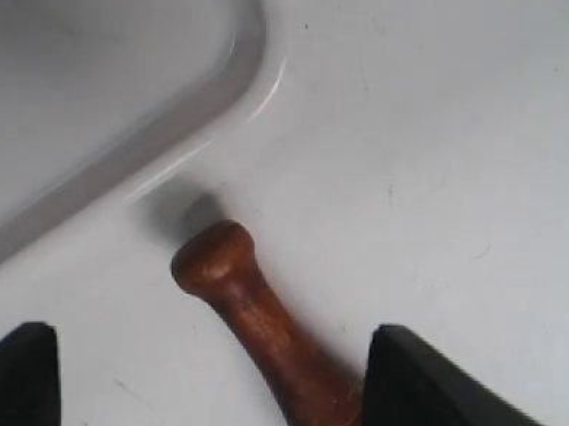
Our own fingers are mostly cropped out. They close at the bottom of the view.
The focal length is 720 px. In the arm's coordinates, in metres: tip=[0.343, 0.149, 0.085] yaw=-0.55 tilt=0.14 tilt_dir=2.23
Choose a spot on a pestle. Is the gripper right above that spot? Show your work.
Pestle: pixel (277, 342)
Where the gripper would land: (245, 247)
Error right in the image ≈ 0.011 m
Error up in the image ≈ -0.025 m
Image right, in the arm's axes = (cos(yaw), sin(yaw)) = (cos(-0.55), sin(-0.55)) = (0.853, -0.523)
Image up, in the arm's axes = (-sin(yaw), cos(yaw)) = (0.523, 0.853)
Move = error right × image right + error up × image up = 0.011 × (0.853, -0.523) + (-0.025) × (0.523, 0.853) = (-0.004, -0.027) m
Target = tip + move = (0.343, 0.149) + (-0.004, -0.027) = (0.339, 0.122) m
Distance to move = √((-0.004)² + (-0.027)²) = 0.027 m
Lined up (within 0.02 m)? 0.027 ≥ 0.02, so no
